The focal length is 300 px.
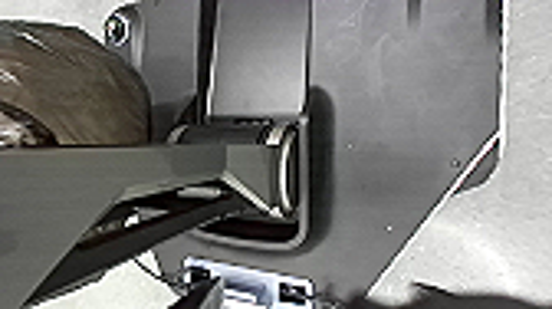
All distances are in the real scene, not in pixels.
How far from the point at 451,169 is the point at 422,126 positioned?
0.06 metres

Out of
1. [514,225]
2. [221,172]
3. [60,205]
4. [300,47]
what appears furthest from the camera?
[514,225]

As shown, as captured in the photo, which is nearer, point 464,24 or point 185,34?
point 464,24

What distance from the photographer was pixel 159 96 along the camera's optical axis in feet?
1.70

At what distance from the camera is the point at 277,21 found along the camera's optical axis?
1.584ft

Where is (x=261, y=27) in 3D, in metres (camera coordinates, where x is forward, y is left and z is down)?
(0.494, 0.023, -0.211)

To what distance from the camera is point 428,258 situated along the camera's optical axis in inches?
26.17

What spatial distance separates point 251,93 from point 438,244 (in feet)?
1.72

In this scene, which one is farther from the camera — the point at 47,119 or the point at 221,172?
the point at 47,119

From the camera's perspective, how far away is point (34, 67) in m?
0.29

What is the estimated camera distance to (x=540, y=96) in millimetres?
543

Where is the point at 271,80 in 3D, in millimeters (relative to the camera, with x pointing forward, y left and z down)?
(475, 7, -118)

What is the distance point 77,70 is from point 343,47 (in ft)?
1.05

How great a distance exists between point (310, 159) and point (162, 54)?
328mm

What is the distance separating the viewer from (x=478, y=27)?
34.1cm

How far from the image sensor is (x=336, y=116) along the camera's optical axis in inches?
15.34

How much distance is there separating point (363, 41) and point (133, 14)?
16.35 inches

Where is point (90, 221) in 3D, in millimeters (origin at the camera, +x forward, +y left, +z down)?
(154, 96, 35)

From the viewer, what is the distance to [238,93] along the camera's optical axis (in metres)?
0.50

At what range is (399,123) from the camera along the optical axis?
0.37m

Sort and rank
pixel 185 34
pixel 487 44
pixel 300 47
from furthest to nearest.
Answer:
pixel 185 34 > pixel 300 47 > pixel 487 44

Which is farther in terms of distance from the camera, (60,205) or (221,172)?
(221,172)

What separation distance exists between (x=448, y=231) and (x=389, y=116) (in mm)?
415
